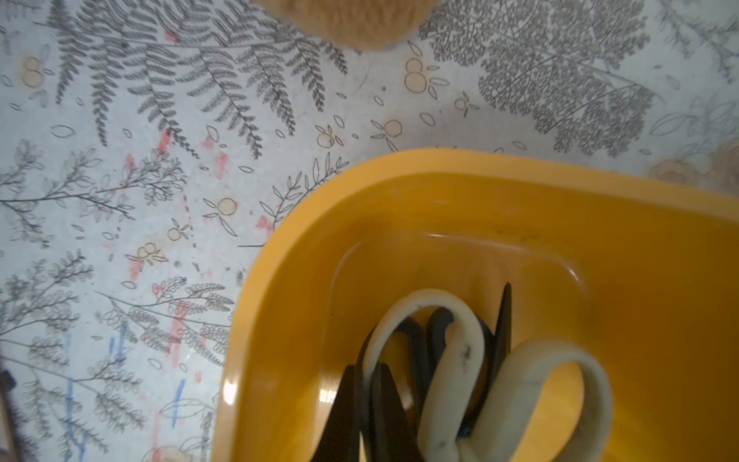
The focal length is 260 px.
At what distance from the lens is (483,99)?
0.130m

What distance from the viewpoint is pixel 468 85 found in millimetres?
130

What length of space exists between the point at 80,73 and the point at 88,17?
2.5cm

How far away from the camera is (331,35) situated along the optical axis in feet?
0.415

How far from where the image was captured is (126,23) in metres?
0.124

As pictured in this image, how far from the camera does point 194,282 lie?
0.124 meters

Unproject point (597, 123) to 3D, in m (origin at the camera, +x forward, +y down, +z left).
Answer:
(0.132, -0.051, -0.119)

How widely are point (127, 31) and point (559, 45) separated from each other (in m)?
0.213

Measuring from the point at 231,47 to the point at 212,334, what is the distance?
13.0cm

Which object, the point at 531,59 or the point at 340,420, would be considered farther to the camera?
the point at 531,59

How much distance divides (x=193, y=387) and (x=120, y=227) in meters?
0.079

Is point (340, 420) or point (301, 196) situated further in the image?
point (301, 196)

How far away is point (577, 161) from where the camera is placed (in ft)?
0.433

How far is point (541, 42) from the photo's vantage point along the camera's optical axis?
0.131 m

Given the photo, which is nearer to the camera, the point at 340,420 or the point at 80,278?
the point at 340,420

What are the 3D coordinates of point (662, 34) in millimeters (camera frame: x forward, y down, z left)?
(134, -95, -154)

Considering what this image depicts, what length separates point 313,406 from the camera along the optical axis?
0.119 metres
